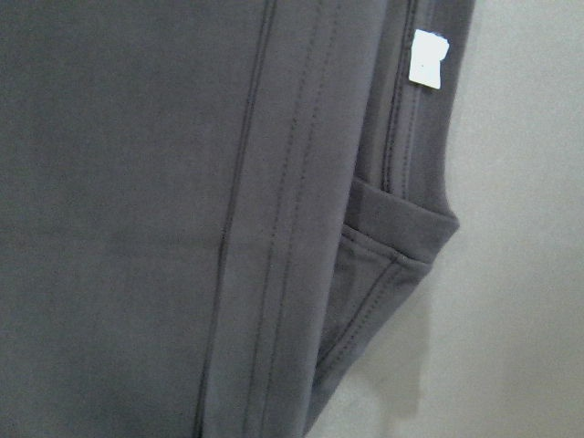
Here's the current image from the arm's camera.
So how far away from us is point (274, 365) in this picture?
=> 145 millimetres.
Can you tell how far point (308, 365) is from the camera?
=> 146 millimetres.
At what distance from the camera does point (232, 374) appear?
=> 144 millimetres.
